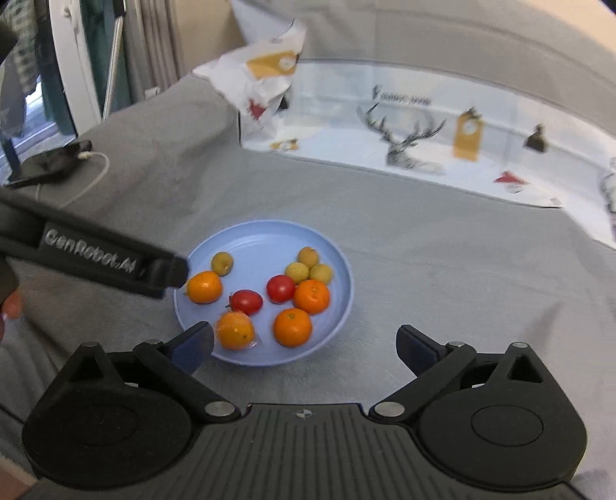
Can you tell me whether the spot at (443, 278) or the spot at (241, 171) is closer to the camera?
Should be the spot at (443, 278).
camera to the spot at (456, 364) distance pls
The spot at (456, 364) sits about 74 millimeters away.
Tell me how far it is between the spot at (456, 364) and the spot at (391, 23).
Looks like 629 millimeters.
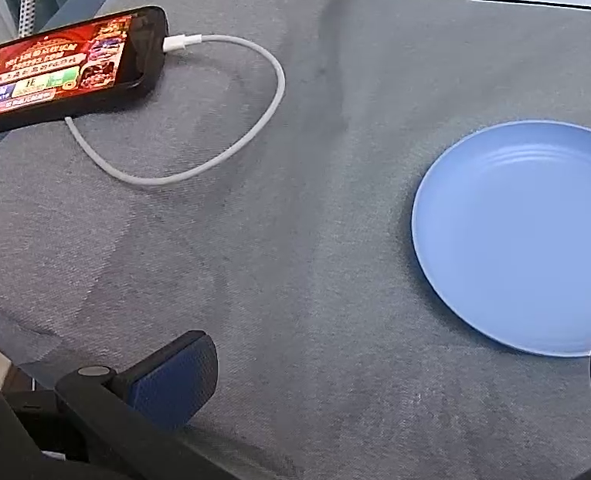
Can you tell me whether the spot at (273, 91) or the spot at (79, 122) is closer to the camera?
Should be the spot at (79, 122).
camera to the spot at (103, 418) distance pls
The spot at (103, 418) sits about 86 millimeters away.
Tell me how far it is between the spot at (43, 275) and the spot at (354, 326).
Looks like 196 millimeters.
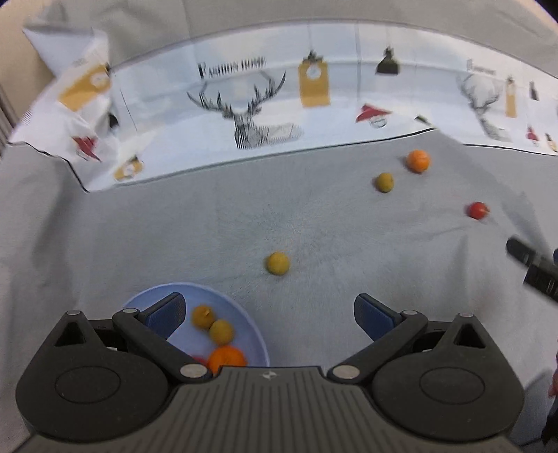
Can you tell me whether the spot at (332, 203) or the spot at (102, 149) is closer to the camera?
Should be the spot at (332, 203).
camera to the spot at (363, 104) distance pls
The spot at (363, 104) sits about 458 millimeters away.
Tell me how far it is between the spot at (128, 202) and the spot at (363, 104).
Looks like 477 millimeters.
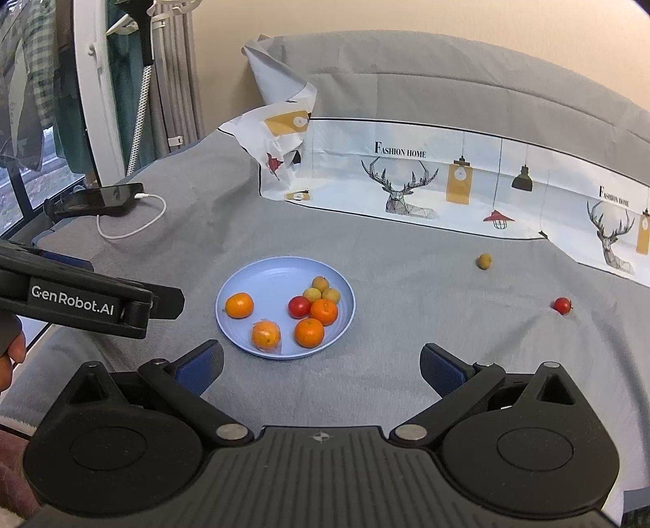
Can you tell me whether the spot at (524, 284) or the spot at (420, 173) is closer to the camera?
Should be the spot at (524, 284).
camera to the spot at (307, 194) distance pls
The spot at (307, 194) sits about 708 millimeters away.
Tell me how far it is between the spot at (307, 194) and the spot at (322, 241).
Looks like 192 millimeters.
